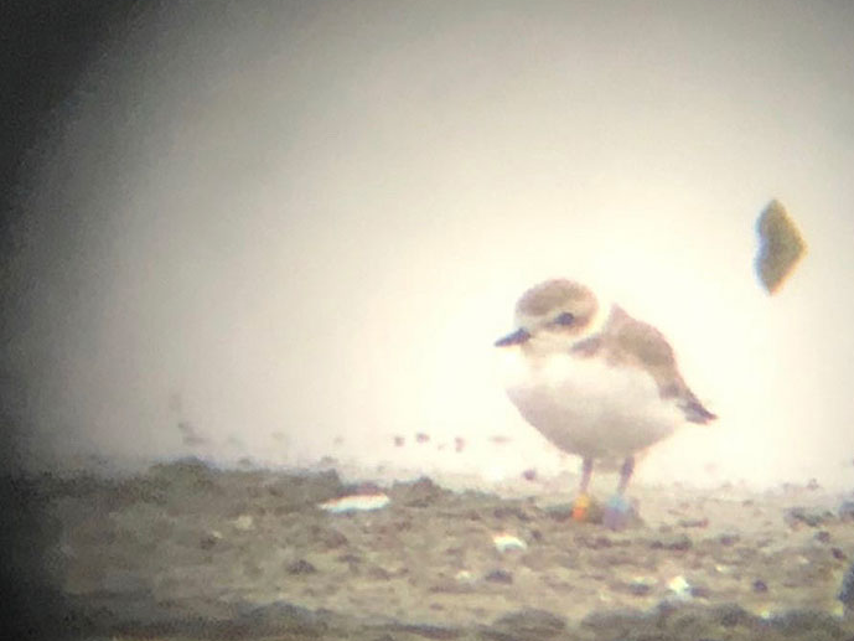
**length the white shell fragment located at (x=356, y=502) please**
Around 33 mm.

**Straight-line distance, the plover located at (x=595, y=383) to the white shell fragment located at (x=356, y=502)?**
Around 123 mm.

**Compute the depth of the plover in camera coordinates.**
Around 674 mm.

